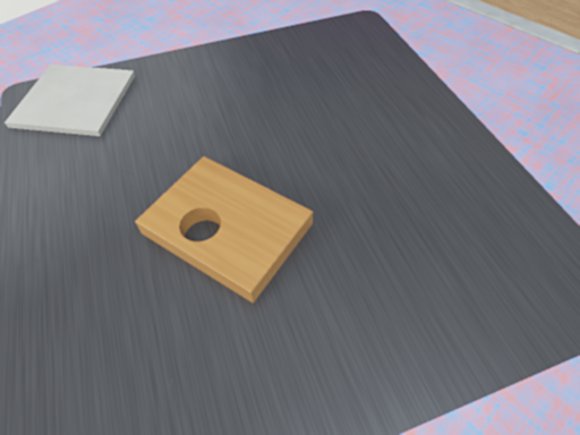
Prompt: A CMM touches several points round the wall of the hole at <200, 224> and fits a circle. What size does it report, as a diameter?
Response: roughly 0.026 meters

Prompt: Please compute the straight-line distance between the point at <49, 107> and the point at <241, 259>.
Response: roughly 0.225 meters

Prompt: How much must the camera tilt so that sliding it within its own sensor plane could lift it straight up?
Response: roughly 55°

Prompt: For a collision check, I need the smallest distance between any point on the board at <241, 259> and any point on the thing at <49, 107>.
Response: roughly 0.093 meters

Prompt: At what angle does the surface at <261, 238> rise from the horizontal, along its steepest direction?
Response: roughly 0°

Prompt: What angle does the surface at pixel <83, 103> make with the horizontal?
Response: roughly 0°

